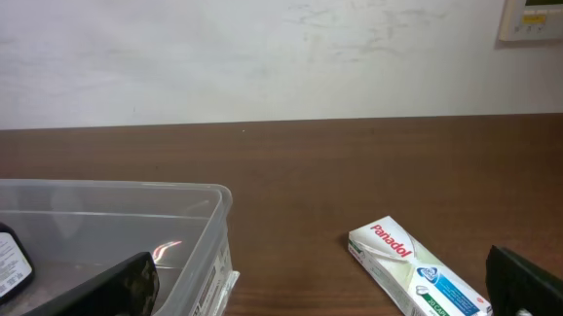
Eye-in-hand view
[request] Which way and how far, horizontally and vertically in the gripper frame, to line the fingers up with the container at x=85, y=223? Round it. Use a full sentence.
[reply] The alignment correction needed for the container at x=85, y=223 in the gripper's frame is 8 inches to the left and 4 inches down.
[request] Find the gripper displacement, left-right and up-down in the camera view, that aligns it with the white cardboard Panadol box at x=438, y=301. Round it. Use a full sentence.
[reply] Pointing the fingers straight at the white cardboard Panadol box calls for a shift of 4 inches to the right and 5 inches down.
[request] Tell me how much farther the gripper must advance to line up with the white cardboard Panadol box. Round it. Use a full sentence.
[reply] The white cardboard Panadol box lies ahead of the gripper tips, along the gripper axis, by 4 inches.
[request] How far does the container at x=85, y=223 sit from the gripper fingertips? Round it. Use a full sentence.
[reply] The distance from the fingertips to the container at x=85, y=223 is 11 inches.
